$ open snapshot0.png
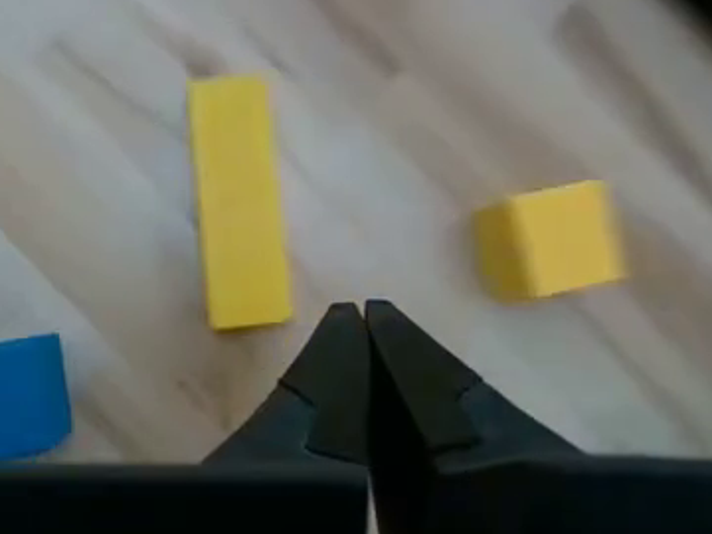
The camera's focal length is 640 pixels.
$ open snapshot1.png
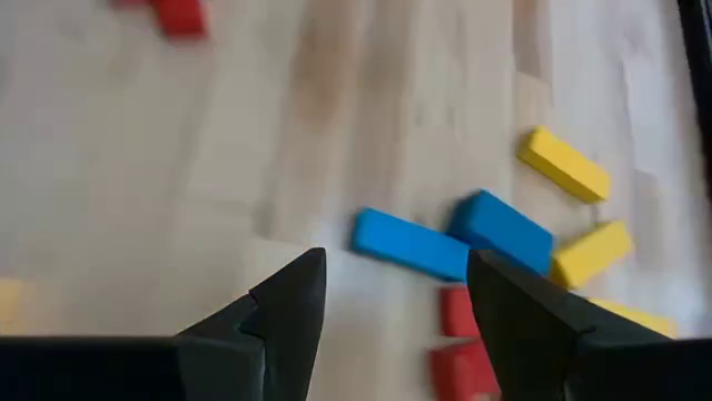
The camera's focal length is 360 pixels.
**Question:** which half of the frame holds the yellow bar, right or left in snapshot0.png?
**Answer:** Left.

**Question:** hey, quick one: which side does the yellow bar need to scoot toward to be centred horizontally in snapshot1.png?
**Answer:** Left.

